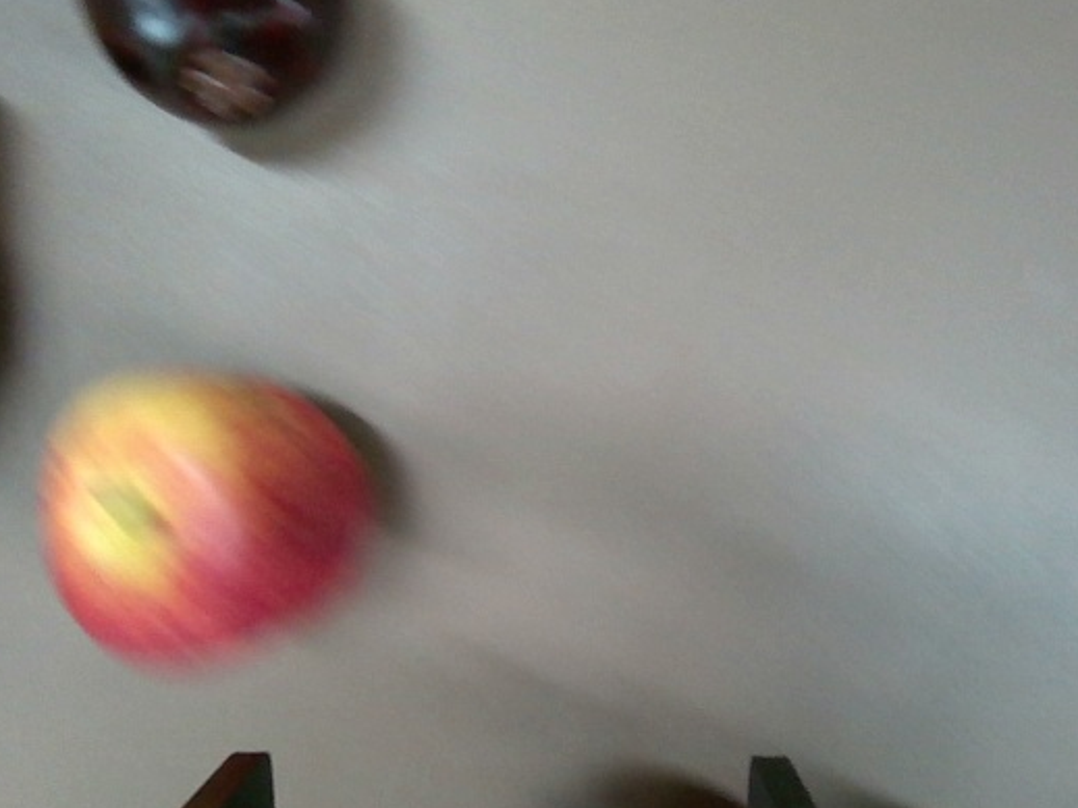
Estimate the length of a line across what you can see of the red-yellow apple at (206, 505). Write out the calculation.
Real size ~ 6.9 cm
Edge pixels: (206, 374), (206, 659)
Size in the image = 659 - 374 = 285 px
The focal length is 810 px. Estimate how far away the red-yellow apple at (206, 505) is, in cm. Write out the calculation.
Depth = focal length * real size / size in the image = 810 * 6.9 / 285 = 19.6 cm
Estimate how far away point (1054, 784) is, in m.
0.27
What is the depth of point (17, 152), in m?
0.23
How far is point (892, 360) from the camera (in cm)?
24.1
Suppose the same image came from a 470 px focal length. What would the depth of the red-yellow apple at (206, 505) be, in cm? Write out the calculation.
Depth = focal length * real size / size in the image = 470 * 6.9 / 285 = 11.4 cm
